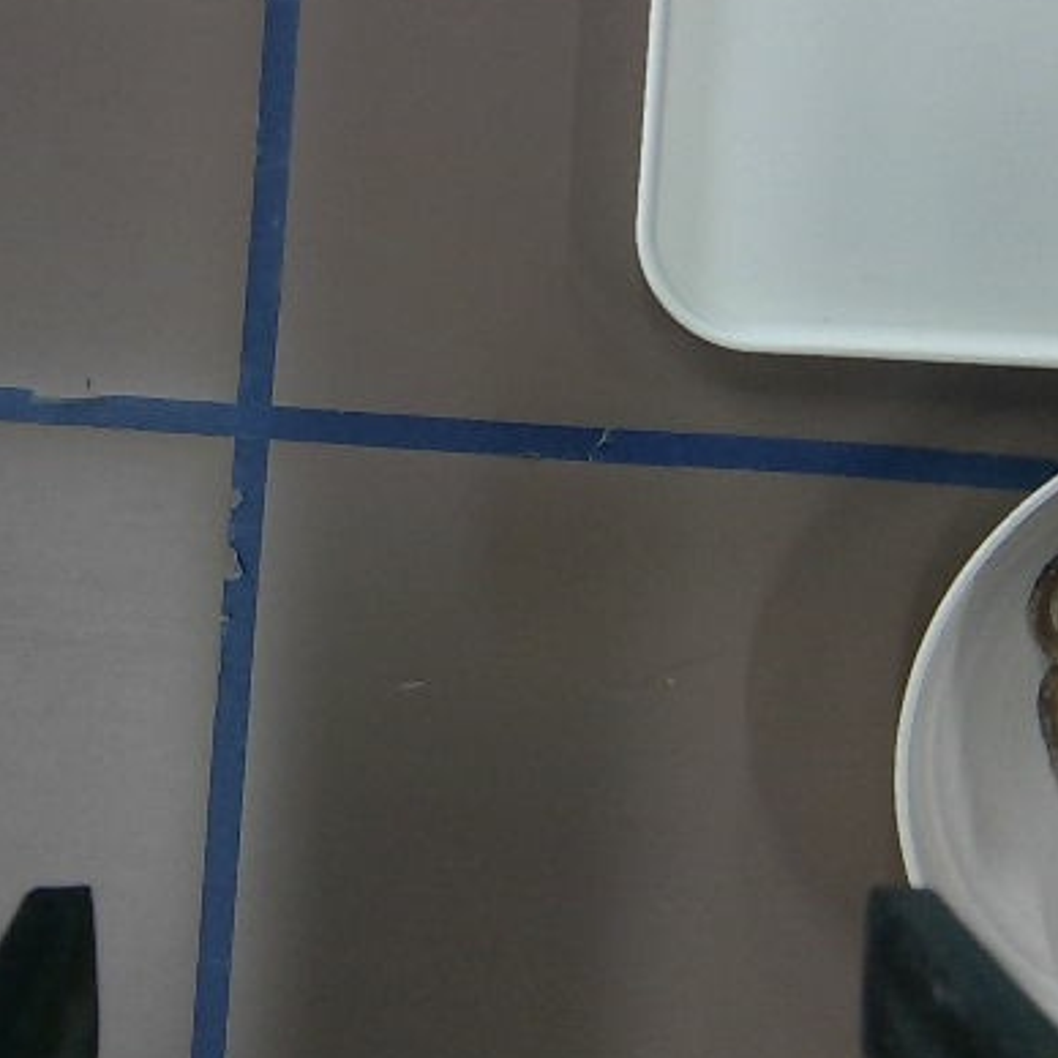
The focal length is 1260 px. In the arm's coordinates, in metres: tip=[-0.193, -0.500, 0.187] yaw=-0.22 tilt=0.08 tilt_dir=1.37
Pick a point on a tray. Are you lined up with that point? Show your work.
Tray: pixel (944, 72)
Going straight down, the gripper lands at: (423, 637)
Offset right in the picture ≈ 0.148 m
Offset up in the picture ≈ 0.157 m
Picture right, in the arm's axes = (cos(yaw), sin(yaw)) = (cos(-0.22), sin(-0.22)) = (0.976, -0.218)
Picture up, in the arm's axes = (-sin(yaw), cos(yaw)) = (0.218, 0.976)
Move = offset right × picture right + offset up × picture up = 0.148 × (0.976, -0.218) + 0.157 × (0.218, 0.976) = (0.179, 0.121) m
Target = tip + move = (-0.193, -0.500) + (0.179, 0.121) = (-0.014, -0.379) m
Length of the move = √(0.179² + 0.121²) = 0.216 m
Lined up (within 0.02 m)? 0.216 ≥ 0.02, so no
